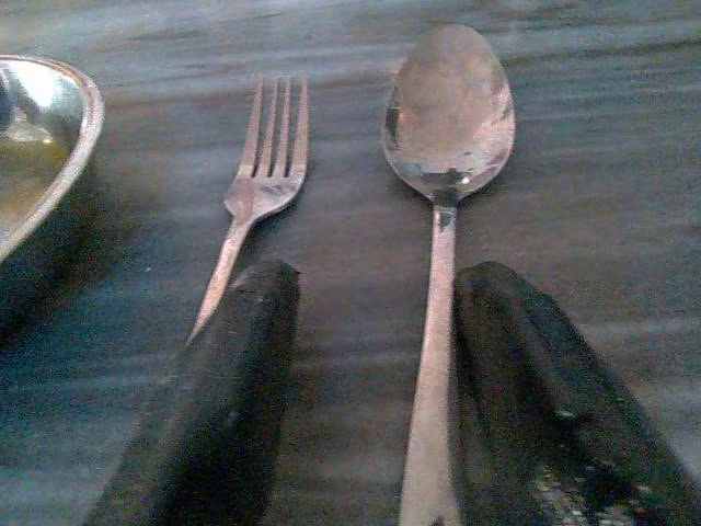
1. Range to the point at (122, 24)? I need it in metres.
The distance between the lens and the point at (122, 24) is 0.244 m.
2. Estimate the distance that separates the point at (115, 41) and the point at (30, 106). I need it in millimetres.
The direct distance between the point at (115, 41) and the point at (30, 106) works out to 111 mm.
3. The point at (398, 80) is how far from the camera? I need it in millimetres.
Along the camera's viewing axis, the point at (398, 80) is 140 mm out.
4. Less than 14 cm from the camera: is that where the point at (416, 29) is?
no
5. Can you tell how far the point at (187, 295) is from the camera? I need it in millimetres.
The point at (187, 295) sits 112 mm from the camera.
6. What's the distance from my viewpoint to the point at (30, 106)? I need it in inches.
Relative to the camera, the point at (30, 106) sits at a depth of 5.6 in.
